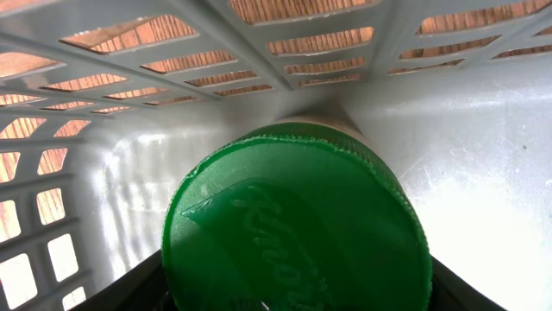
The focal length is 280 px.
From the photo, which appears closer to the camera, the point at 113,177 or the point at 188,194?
the point at 188,194

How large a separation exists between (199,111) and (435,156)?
4.75 inches

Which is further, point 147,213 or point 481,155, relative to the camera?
point 147,213

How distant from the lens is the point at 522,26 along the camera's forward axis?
0.071 meters

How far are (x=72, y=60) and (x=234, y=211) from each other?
5.4cm

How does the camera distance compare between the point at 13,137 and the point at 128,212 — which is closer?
the point at 13,137

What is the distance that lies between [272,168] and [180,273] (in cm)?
3.3

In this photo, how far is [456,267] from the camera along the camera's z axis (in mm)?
142

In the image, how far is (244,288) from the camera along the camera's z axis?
62 millimetres

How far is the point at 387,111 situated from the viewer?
0.438ft

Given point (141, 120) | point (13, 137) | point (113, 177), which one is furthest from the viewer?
point (113, 177)

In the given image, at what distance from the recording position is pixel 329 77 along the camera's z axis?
0.113 meters

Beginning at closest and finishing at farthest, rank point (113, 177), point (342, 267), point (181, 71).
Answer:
point (342, 267), point (181, 71), point (113, 177)

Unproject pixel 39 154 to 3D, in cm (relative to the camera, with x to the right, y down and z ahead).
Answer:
(-12.4, -0.1, 14.5)

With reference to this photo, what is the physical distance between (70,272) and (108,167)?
6.7 centimetres

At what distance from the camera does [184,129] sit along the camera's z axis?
0.522ft

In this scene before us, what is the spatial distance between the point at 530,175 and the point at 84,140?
0.758 feet

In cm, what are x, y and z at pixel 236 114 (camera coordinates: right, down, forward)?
(-2.1, -2.2, 14.7)

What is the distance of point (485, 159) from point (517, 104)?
0.087 feet

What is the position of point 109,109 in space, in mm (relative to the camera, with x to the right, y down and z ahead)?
(-85, -24, 140)

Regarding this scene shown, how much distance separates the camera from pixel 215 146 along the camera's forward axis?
158 mm

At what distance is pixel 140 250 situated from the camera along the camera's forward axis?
0.183 metres

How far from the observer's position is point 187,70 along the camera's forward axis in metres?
0.088
